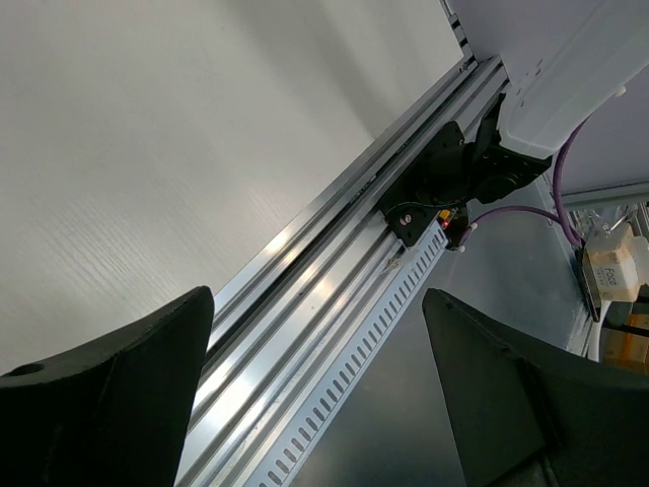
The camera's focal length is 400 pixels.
[request] The spot at 495,158 is less than 0.2 metres from camera, true?
[reply] No
[request] Let me know the depth of the spot at 363,96. In meters, please. Leave out the unit.
[reply] 0.449
[request] Roughly how far is the spot at 105,45 from the spot at 363,96 in the actual scene in meters? Leave out the unit.
[reply] 0.262
[request] What's the camera depth reading for the spot at 127,353 in meters? Leave out the unit.
[reply] 0.085
[request] Give me the range from the camera to the spot at 105,45. In meters, please. Leave out the unit.
[reply] 0.285
